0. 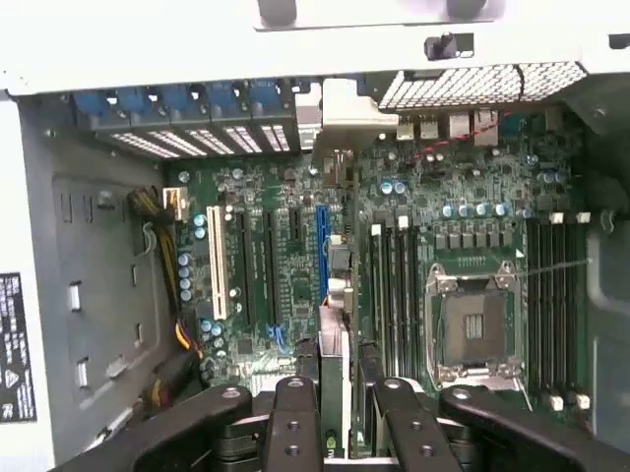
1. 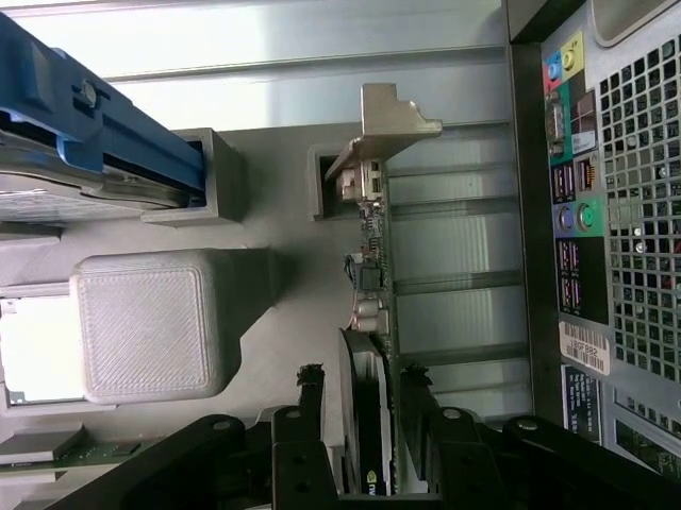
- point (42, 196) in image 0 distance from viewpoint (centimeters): 17.0
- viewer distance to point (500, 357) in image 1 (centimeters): 22.7
